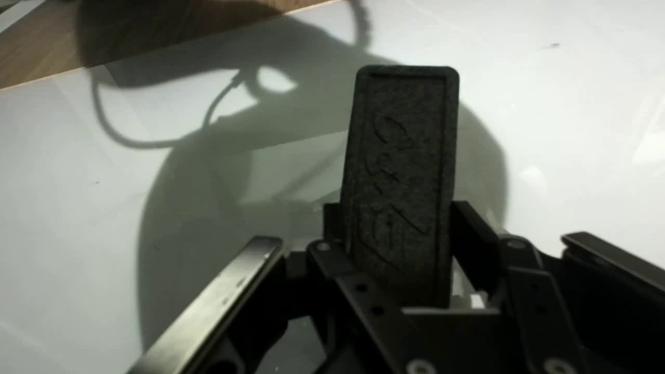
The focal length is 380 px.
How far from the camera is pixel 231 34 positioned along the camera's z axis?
0.544 meters

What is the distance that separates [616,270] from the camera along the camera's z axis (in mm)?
109

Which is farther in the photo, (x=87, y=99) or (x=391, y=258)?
(x=87, y=99)

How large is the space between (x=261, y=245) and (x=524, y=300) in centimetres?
7.5

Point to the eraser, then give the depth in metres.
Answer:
[402, 172], 0.167 metres

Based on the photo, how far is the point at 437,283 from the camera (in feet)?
0.491

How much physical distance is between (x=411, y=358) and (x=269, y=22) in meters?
0.556

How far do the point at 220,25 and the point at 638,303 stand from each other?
1.880ft

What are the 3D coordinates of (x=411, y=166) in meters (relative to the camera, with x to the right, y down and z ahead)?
(0.035, -0.009, 0.168)

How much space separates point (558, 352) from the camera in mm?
73

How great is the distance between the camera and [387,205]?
0.164 metres

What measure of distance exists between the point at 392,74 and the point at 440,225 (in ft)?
0.256

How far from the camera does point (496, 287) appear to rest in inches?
4.57

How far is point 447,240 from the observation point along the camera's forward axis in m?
0.155

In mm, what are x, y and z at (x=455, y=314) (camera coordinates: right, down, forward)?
(31, 32, 96)

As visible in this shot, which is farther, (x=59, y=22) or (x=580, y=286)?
(x=59, y=22)

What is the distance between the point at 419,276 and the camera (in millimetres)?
152

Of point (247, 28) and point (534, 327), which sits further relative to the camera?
point (247, 28)
